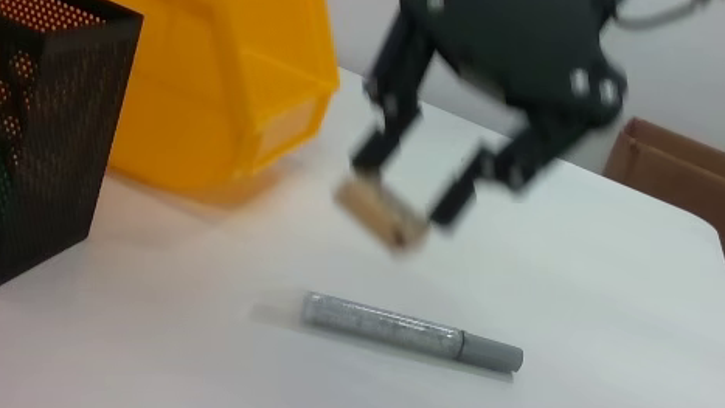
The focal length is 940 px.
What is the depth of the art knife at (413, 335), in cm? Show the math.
Real size: about 10.8 cm
Endpoints: (301, 306), (522, 363)
Size in pixels = sqrt((522 - 301)^2 + (363 - 306)^2) = 228 px
Distance = focal length * real size / size in pixels = 940 * 10.8 / 228 = 44.5 cm
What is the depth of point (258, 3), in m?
0.579
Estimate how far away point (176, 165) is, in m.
0.495
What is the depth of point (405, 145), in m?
0.726
